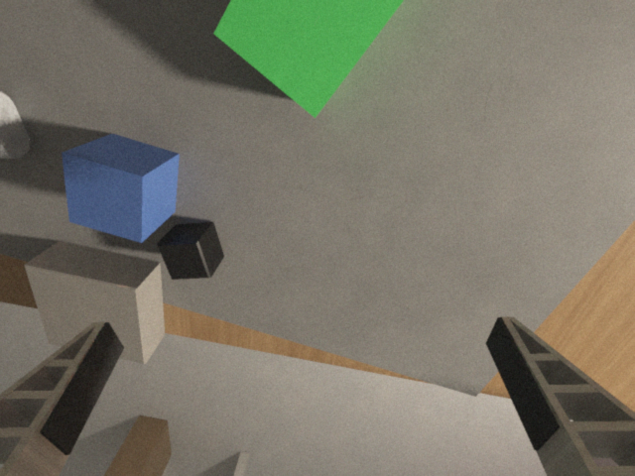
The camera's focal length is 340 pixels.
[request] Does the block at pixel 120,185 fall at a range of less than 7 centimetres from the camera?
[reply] no
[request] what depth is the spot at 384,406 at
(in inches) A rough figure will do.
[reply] Around 68 inches.
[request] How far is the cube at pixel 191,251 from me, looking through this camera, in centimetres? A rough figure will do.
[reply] Around 20 centimetres.
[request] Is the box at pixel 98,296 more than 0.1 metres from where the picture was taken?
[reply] yes
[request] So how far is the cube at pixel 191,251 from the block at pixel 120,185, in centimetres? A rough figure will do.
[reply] roughly 5 centimetres
